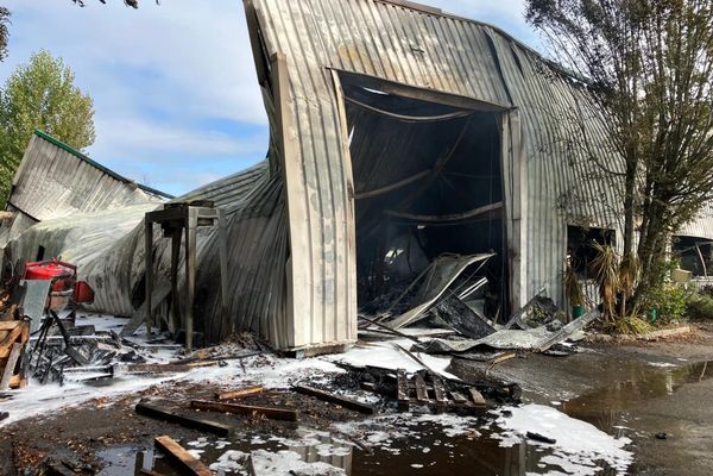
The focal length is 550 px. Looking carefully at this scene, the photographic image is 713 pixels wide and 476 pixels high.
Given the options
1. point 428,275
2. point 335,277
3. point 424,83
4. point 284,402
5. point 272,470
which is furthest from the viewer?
point 428,275

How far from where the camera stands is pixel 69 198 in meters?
23.5

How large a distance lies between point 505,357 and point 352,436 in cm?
455

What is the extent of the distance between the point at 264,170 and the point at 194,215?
4.17 meters

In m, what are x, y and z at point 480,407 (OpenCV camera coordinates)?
(1.30, 1.77, 5.73)

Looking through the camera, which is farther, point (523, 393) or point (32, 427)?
point (523, 393)

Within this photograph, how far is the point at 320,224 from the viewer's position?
8.54 metres

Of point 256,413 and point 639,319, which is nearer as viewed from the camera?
point 256,413

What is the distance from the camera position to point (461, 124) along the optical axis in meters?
12.7

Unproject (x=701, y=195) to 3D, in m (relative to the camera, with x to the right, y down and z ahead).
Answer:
(7.48, -0.91, 11.86)

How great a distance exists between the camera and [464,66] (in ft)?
36.9

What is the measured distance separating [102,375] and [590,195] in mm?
11622

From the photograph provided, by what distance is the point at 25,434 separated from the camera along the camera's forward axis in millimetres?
4773

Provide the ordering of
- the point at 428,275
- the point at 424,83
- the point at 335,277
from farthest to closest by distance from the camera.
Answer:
the point at 428,275 → the point at 424,83 → the point at 335,277

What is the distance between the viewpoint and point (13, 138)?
1169 inches

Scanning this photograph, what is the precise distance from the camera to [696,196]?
12.0 meters

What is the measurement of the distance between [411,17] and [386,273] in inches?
255

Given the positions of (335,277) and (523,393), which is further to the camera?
(335,277)

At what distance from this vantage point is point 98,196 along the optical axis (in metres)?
23.0

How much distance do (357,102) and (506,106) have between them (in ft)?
11.7

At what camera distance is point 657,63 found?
11.7 meters

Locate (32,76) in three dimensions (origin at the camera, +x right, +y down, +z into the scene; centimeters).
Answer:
(-1840, -915, 3111)

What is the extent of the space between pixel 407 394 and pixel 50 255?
1743 cm
